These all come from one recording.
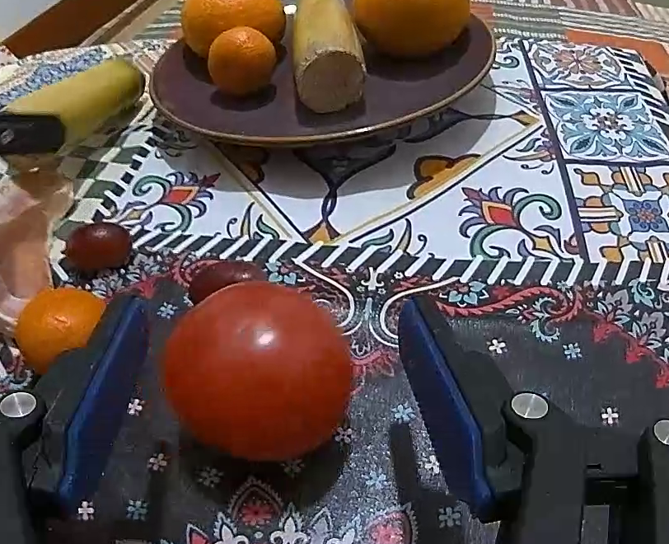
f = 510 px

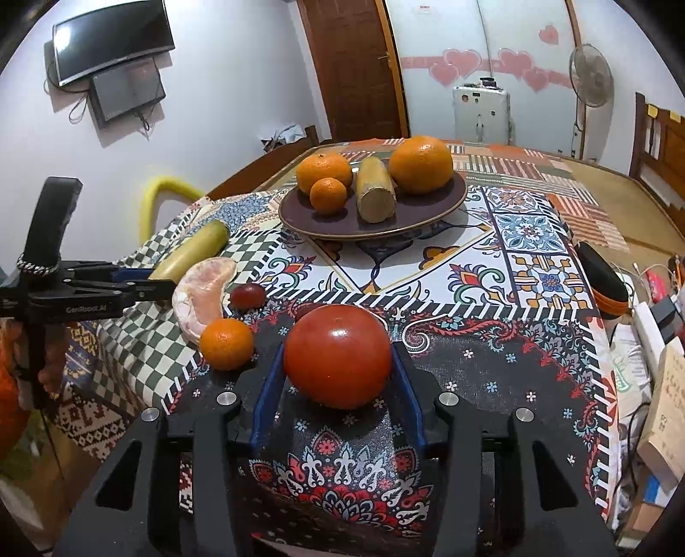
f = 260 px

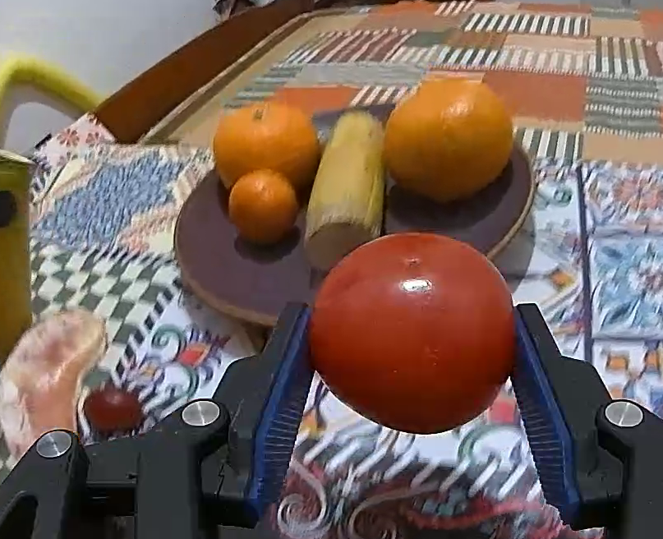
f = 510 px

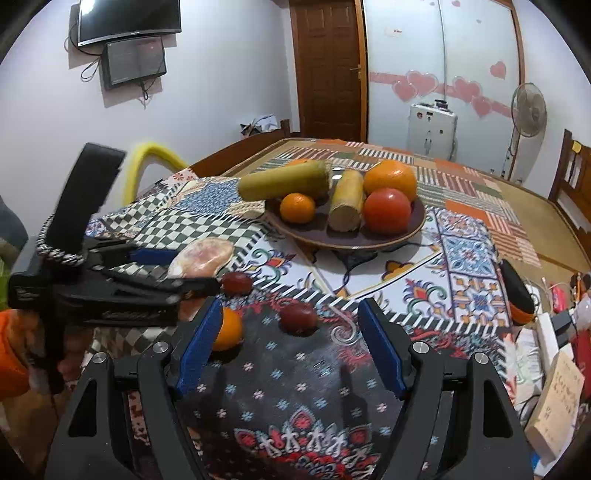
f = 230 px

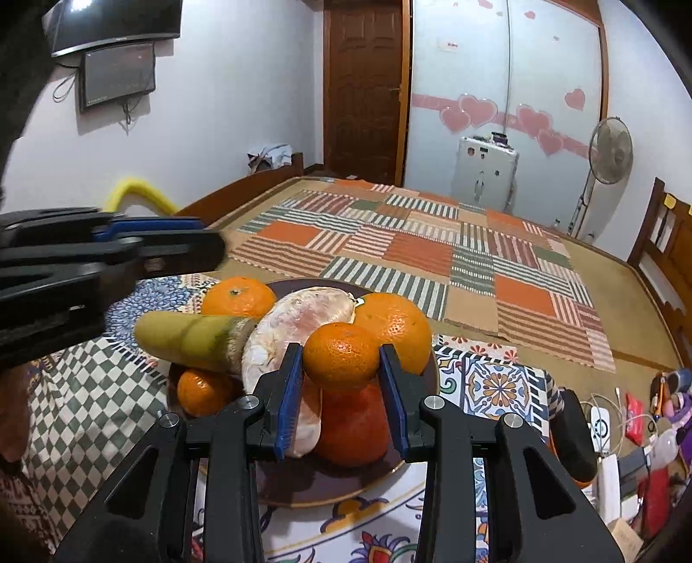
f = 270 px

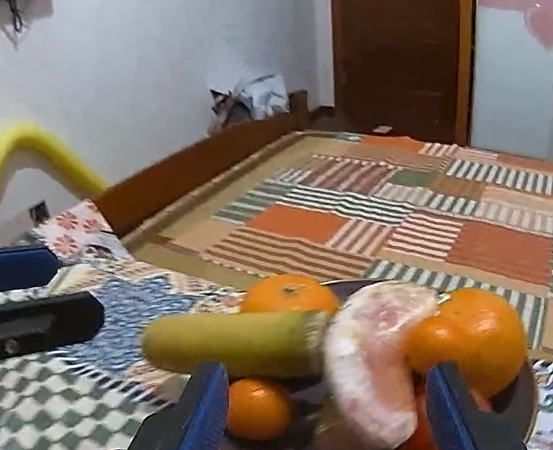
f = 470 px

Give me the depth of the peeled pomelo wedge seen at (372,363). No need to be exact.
It's 203 millimetres away.
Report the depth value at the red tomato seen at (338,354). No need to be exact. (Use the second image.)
It's about 97 millimetres away.
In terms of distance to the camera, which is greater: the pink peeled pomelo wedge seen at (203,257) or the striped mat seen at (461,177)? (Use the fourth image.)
The farther one is the striped mat.
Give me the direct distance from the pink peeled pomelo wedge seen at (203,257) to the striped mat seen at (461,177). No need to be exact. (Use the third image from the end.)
Looks like 1143 millimetres.
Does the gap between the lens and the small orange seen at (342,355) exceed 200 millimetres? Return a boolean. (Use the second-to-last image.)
False
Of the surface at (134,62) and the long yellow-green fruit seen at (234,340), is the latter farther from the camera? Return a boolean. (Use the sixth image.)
False
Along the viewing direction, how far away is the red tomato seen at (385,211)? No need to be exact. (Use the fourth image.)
201 millimetres.
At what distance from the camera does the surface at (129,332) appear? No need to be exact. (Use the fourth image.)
Maybe 155 millimetres.
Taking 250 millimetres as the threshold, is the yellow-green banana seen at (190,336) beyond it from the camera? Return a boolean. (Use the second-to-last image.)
False
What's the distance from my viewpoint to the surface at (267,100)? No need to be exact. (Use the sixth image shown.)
Approximately 1989 millimetres.
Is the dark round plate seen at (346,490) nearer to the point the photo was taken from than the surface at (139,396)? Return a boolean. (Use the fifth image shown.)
True
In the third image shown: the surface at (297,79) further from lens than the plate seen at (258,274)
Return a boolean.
True
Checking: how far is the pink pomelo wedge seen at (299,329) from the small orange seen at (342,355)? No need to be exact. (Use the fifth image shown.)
I'd say 42 millimetres.
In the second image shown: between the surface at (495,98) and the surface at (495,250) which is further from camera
the surface at (495,98)
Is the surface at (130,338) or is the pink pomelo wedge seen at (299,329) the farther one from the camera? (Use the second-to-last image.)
The farther one is the surface at (130,338).
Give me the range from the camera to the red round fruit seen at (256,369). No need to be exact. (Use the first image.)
Roughly 111 millimetres from the viewpoint.
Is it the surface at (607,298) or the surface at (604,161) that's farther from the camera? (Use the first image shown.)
Probably the surface at (604,161).
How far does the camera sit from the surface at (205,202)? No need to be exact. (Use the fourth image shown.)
The surface at (205,202) sits about 349 millimetres away.
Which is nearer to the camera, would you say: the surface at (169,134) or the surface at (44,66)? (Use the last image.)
I'd say the surface at (44,66).
